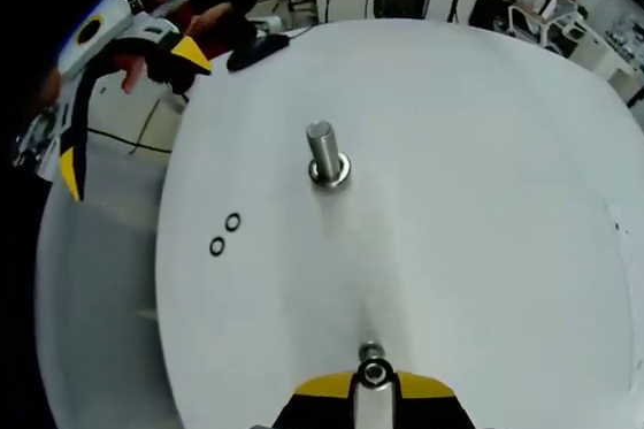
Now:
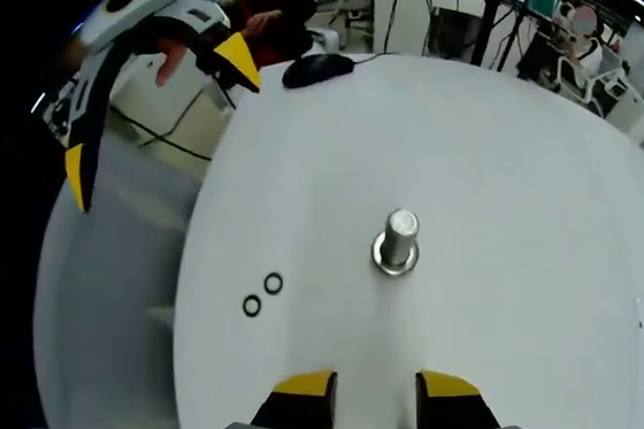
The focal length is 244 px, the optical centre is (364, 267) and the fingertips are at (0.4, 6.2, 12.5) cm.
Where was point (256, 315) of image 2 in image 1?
[221, 253]
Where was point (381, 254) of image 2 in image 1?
[317, 171]
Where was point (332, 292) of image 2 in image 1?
[283, 216]
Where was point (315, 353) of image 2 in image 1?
[277, 287]
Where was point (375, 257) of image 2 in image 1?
[312, 173]
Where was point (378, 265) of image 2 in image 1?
[316, 180]
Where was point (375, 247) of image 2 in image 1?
[312, 167]
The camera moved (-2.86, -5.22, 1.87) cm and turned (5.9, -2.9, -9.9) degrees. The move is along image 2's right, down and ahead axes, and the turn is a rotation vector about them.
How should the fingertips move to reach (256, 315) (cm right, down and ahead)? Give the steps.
Match in image 1: (221, 253)
Lens distortion: too large to triangulate
Estimated depth ~ 18.4 cm
Right of the camera ~ -8.9 cm
Down from the camera ~ 3.9 cm
From the fingertips = (right, down, depth) - fingertips = (-8.9, 3.9, 18.4) - (0.4, 6.2, 12.5) = (-9.3, -2.3, 5.9) cm
If I closed now, would that point be between the fingertips? no
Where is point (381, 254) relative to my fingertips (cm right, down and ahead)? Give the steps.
Match in image 1: (317, 171)
Lens distortion: too large to triangulate
Estimated depth ~ 18.1 cm
Right of the camera = (x - centre x) * depth / focal length = (381 - 364) * 18.1 / 244 = 1.3 cm
Down from the camera = (y - centre y) * depth / focal length = (254 - 267) * 18.1 / 244 = -1.0 cm
From the fingertips = (right, down, depth) - fingertips = (1.3, -1.0, 18.1) - (0.4, 6.2, 12.5) = (0.9, -7.2, 5.6) cm
If I closed now, would that point be between the fingertips? no
